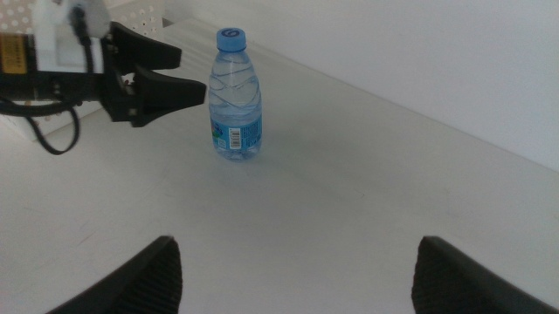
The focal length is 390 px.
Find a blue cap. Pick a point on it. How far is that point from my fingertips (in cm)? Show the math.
Where the fingertips would meet: at (301, 261), depth ≈ 11.9 cm
Blue cap: at (231, 37), depth ≈ 41.6 cm
Forward = object depth − fingertip depth = 41.6 − 11.9 = 29.7 cm
Right of the fingertips ≈ -5.7 cm
Down from the fingertips ≈ -15.6 cm
Straight-line distance = √(forward² + right² + down²) = √(29.7² + (-5.7)² + (-15.6)²) = 34.0 cm
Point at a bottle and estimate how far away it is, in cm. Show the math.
Position in the image: (233, 97)
Edge pixels: (235, 28), (235, 160)
Apparent span = 160 − 28 = 132 px
Physical span ≈ 16.6 cm
Distance from the camera = focal length × physical span / apparent span = 390 × 16.6 / 132 = 49.0 cm
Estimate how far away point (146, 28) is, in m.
0.576
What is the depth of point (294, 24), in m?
0.704
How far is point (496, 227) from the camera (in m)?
0.461
